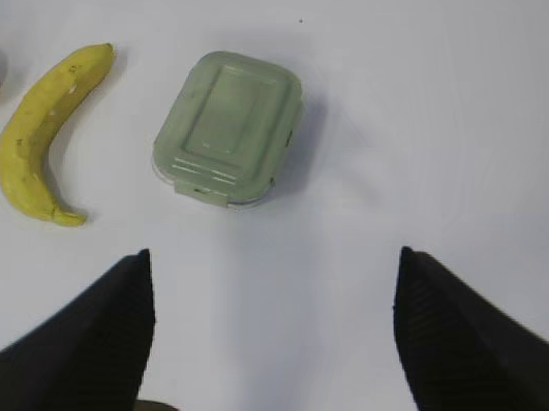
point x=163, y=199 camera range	453 millimetres
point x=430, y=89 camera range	519 millimetres
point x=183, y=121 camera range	419 millimetres
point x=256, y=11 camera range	554 millimetres
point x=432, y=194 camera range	469 millimetres
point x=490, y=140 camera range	496 millimetres
